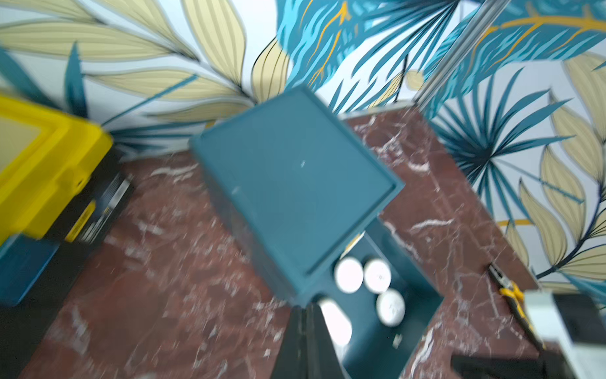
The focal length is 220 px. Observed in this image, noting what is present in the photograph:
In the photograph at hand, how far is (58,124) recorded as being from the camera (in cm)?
27.5

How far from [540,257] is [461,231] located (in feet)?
0.789

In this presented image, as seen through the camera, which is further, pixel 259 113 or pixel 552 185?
pixel 552 185

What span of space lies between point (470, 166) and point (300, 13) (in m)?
0.641

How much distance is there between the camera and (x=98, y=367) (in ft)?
1.061

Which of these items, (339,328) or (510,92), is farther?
(510,92)

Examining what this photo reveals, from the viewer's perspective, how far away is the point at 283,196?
24.9 cm

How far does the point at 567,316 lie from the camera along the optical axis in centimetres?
18.4

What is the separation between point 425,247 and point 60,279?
0.661 metres

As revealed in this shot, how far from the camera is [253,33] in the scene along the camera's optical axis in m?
0.384

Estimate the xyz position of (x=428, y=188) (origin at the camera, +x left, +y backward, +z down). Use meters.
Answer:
(-0.339, -0.592, -0.002)

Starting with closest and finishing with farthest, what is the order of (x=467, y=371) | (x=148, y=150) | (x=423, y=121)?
1. (x=467, y=371)
2. (x=148, y=150)
3. (x=423, y=121)

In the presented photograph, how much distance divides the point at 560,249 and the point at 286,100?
0.740 m

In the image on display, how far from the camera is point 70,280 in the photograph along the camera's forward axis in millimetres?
341

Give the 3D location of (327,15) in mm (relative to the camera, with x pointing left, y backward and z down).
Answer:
(-45, -410, -303)

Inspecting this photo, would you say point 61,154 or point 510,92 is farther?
point 510,92

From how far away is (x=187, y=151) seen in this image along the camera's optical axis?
0.493 meters

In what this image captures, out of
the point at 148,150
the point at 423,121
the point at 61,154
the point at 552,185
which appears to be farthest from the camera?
the point at 423,121

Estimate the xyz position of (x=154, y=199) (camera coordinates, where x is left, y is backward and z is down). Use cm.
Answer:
(29.0, -43.6, 1.8)

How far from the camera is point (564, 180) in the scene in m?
0.500

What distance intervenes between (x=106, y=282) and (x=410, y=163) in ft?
2.299

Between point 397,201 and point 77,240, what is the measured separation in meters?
0.613

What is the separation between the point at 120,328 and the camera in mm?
346
